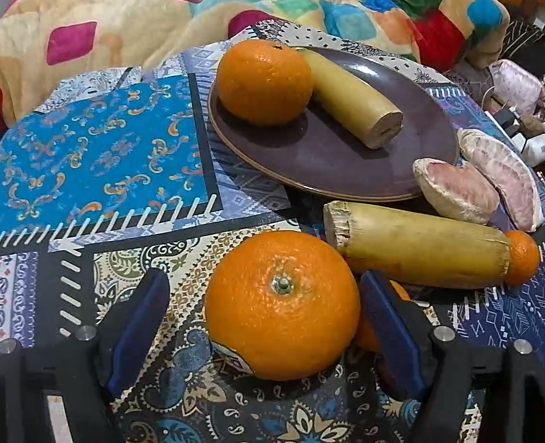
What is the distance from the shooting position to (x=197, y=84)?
23.8cm

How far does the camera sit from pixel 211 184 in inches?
7.12

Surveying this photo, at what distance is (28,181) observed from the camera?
16.9 centimetres

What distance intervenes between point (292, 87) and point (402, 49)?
1.519 feet

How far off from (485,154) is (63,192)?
1.097 feet

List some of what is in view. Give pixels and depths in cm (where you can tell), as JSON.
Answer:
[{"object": "small orange", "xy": [366, 333]}, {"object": "patterned cloth", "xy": [77, 151], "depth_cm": 18.7}, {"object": "round dark purple plate", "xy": [406, 113]}]

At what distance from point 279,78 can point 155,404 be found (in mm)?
188

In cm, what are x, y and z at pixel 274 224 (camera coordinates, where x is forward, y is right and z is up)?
(17.0, 0.1, -0.2)

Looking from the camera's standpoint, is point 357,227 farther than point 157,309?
Yes

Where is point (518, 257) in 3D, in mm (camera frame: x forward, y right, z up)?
(141, 153, -27)

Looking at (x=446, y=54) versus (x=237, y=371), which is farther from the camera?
(x=446, y=54)

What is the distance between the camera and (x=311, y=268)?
10.8 cm

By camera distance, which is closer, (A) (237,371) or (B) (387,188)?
(A) (237,371)

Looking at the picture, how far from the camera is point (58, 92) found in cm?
30.6

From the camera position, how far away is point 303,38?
37.6 centimetres

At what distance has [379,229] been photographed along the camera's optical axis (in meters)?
0.136

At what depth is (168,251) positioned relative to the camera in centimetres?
15.5

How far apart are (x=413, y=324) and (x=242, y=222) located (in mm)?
111
